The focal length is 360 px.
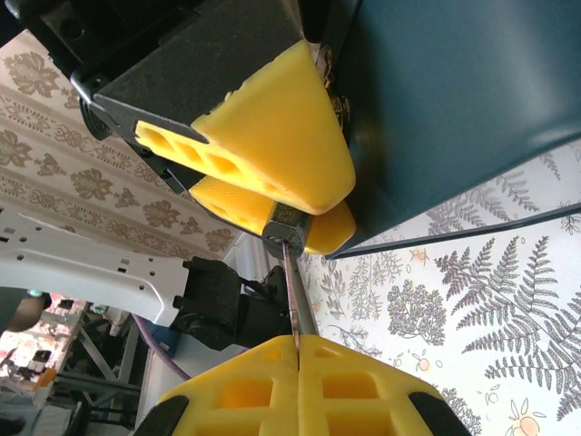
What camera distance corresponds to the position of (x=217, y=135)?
81mm

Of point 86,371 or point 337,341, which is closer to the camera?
point 337,341

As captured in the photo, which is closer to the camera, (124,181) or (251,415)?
(251,415)

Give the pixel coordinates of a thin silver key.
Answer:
(291, 287)

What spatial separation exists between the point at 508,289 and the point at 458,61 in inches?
9.52

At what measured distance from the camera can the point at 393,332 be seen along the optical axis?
32.0cm

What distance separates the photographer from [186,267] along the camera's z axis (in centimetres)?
40.6

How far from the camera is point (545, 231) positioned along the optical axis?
0.815 feet

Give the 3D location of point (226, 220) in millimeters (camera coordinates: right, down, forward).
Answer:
(-28, 1, 147)

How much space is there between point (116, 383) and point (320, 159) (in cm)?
368.7

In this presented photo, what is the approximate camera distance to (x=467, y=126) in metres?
0.063

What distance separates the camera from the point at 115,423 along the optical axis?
241.2 centimetres

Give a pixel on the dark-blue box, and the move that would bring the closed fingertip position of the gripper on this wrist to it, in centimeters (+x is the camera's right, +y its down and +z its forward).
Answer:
(453, 100), offset (2.8, -5.7, -2.8)

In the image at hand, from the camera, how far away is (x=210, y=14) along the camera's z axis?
0.095 m

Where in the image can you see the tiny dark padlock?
(284,221)

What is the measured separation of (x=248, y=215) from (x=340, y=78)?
0.057m

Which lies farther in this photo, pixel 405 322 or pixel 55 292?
pixel 55 292

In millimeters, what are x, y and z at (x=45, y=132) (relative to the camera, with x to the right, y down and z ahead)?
(-417, -144, 591)

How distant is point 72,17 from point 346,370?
120 millimetres

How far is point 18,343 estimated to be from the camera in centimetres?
326.4
